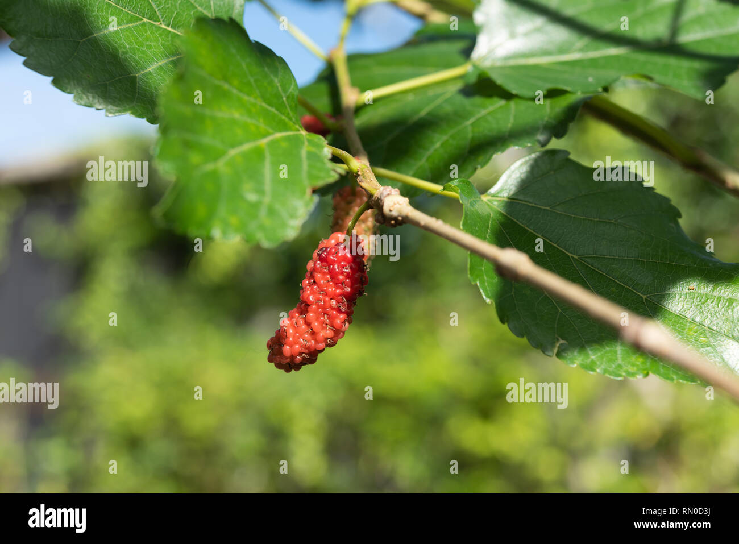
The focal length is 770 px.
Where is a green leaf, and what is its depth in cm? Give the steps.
Location: (443, 112)
Endpoints: (301, 92), (567, 128)
Apparent size = √((567 − 301)² + (128 − 92)²) = 268 px
True size ≈ 6.5 cm
Depth = focal length × true size / apparent size = 770 × 6.5 / 268 = 18.7 cm
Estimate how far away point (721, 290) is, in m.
0.15
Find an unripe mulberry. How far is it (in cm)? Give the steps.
Location: (320, 305)
Endpoints: (285, 370), (349, 250)
Apparent size = √((349 − 285)² + (370 − 250)²) = 136 px
True size ≈ 2.5 cm
Depth = focal length × true size / apparent size = 770 × 2.5 / 136 = 14.2 cm
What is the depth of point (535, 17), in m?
0.20
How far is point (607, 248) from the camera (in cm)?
15.7
